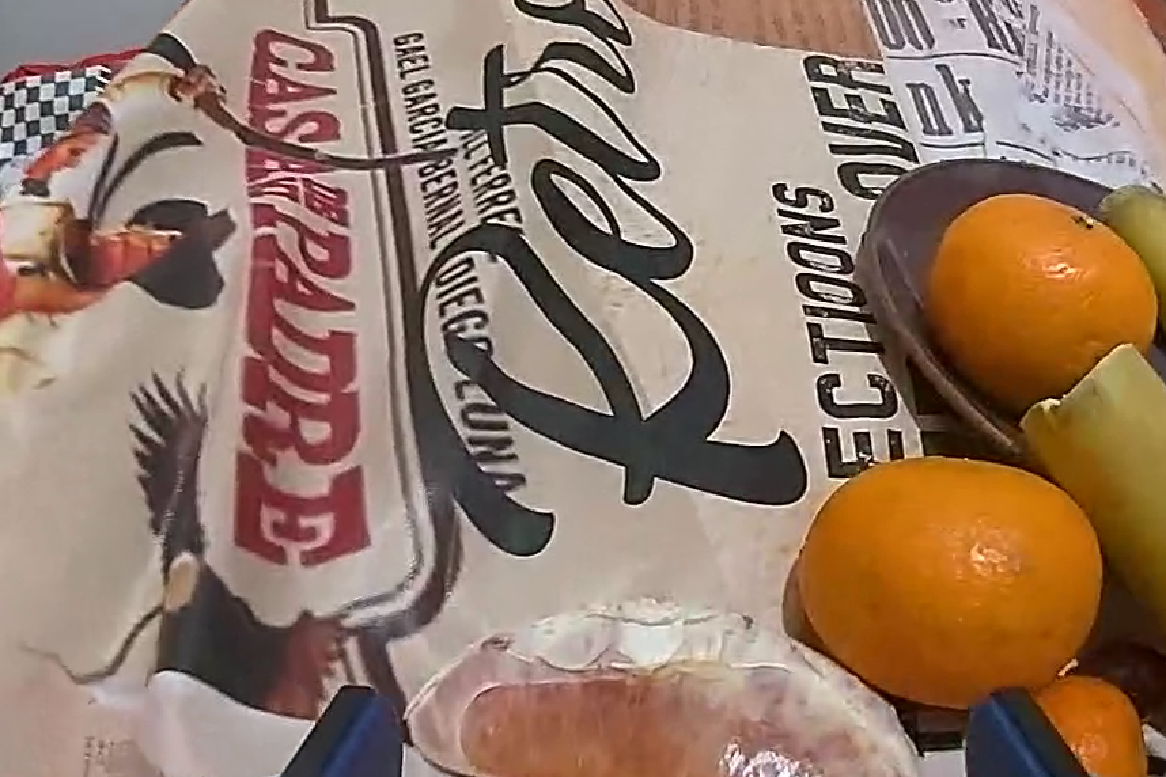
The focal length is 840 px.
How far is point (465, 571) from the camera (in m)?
0.18
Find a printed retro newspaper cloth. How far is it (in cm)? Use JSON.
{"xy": [258, 416], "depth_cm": 18.1}
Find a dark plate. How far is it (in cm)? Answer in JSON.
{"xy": [907, 220], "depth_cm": 26.2}
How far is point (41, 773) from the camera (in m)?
0.14
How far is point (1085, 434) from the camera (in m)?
0.16
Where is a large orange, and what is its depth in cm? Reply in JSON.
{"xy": [945, 575], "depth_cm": 14.7}
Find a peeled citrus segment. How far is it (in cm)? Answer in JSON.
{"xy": [703, 723], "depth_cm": 15.6}
